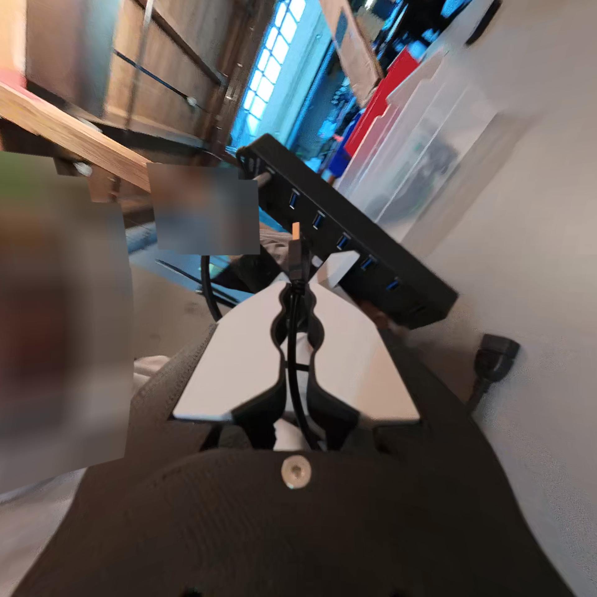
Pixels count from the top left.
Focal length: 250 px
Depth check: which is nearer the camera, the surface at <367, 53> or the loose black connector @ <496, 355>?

the loose black connector @ <496, 355>

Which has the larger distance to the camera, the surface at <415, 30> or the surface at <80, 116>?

the surface at <415, 30>

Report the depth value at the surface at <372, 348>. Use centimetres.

8.7 centimetres

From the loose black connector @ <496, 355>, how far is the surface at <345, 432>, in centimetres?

14.4 centimetres

